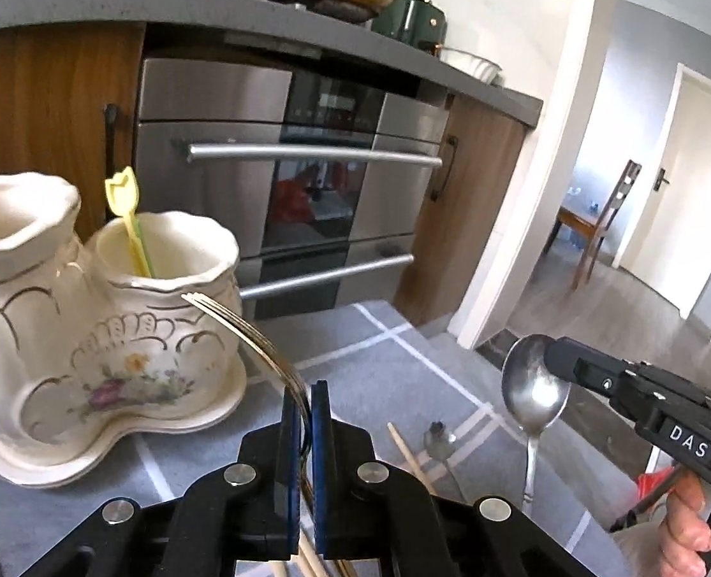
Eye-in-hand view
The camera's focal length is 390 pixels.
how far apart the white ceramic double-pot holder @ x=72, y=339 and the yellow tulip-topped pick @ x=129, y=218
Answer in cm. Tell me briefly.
I get 8.5 cm.
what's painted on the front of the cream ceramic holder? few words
flowers and leaves
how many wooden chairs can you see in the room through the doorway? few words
just one chair
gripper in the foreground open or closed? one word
Closed
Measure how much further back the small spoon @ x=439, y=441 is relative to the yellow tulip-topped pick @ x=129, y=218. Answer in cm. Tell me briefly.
by 8.4 cm
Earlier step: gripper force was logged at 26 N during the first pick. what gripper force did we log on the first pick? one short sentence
The logged gripper force was 26 N.
